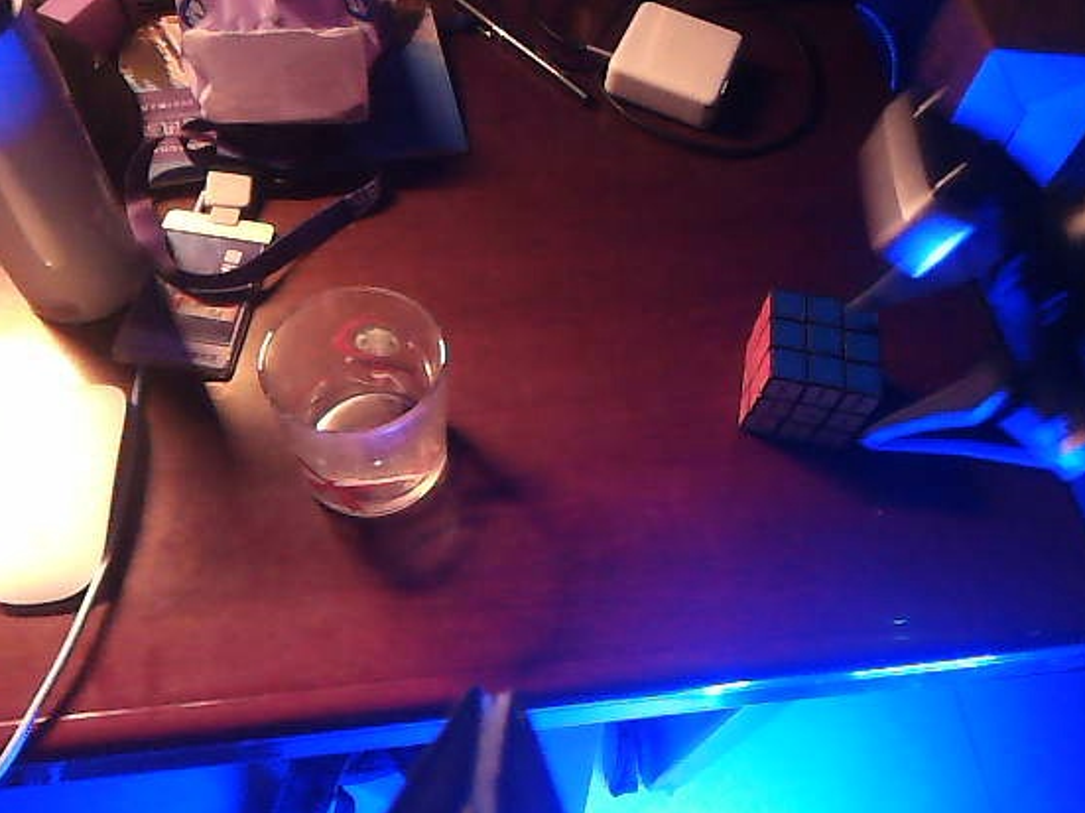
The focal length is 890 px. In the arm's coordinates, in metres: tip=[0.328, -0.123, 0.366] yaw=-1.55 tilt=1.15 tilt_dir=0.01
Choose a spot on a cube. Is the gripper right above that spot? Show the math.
Cube: pixel (814, 371)
Going straight down, the gripper lands: below the picture
Error right in the picture ≈ 0.134 m
Error up in the picture ≈ 0.235 m
Picture right, in the arm's axes = (cos(yaw), sin(yaw)) = (cos(-1.55), sin(-1.55)) = (0.021, -1.000)
Picture up, in the arm's axes = (-sin(yaw), cos(yaw)) = (1.000, 0.021)
Move = error right × picture right + error up × picture up = 0.134 × (0.021, -1.000) + 0.235 × (1.000, 0.021) = (0.238, -0.129) m
Goal = tip + move = (0.328, -0.123) + (0.238, -0.129) = (0.566, -0.252) m
Length of the move = √(0.238² + (-0.129)²) = 0.271 m
Lined up (within 0.02 m)? 0.271 ≥ 0.02, so no
